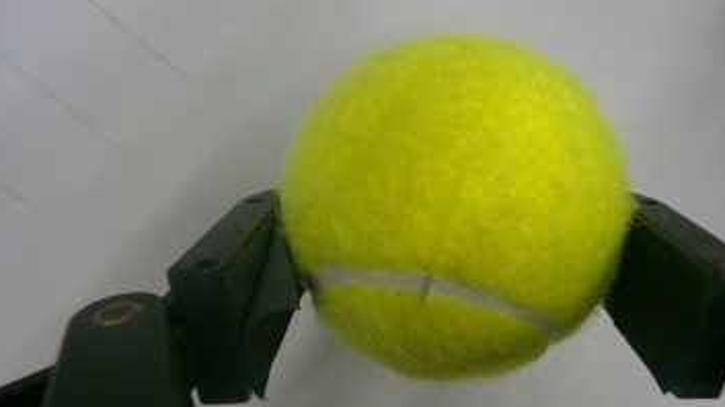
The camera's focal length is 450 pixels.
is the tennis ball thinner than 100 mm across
yes
